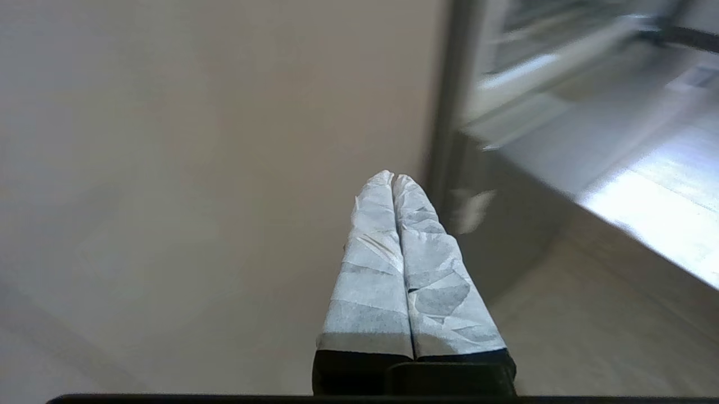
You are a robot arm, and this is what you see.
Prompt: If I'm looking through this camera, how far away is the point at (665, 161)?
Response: ~4.8 feet

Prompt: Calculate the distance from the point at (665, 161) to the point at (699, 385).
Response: ~2.9 feet

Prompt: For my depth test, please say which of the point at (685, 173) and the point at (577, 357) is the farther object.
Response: the point at (685, 173)

